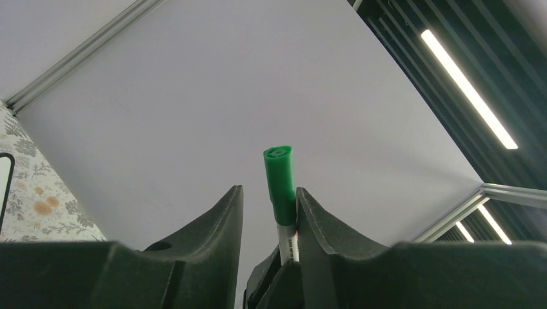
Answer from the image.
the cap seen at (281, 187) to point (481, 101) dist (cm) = 286
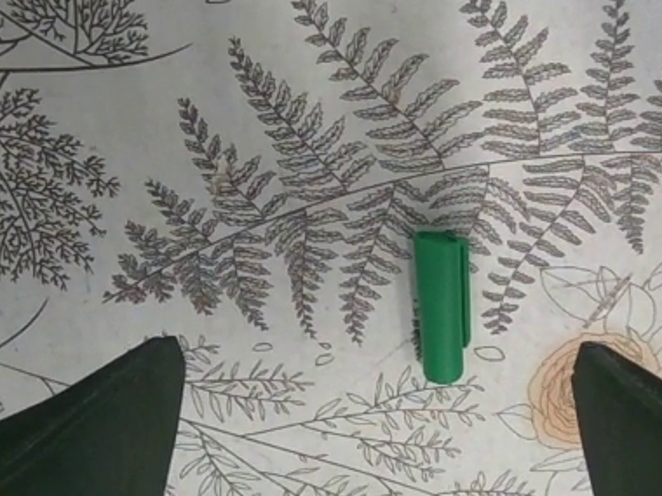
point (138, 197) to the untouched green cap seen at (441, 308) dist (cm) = 8
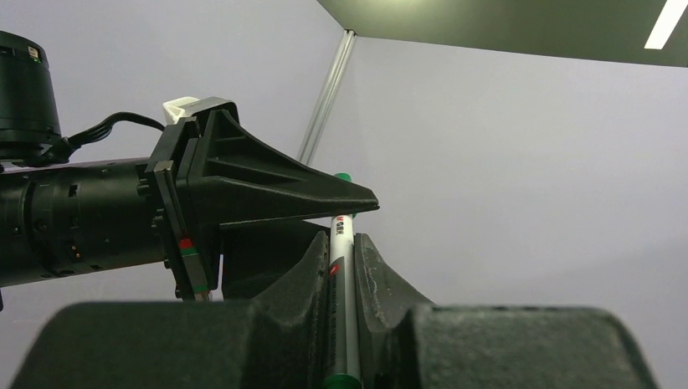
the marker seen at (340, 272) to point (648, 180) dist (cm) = 71
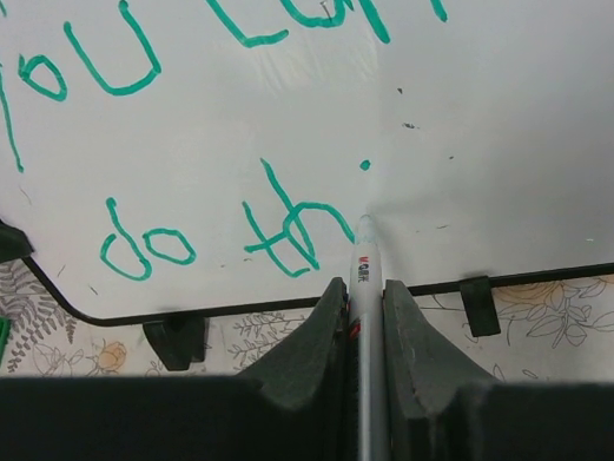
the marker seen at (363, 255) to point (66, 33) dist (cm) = 13
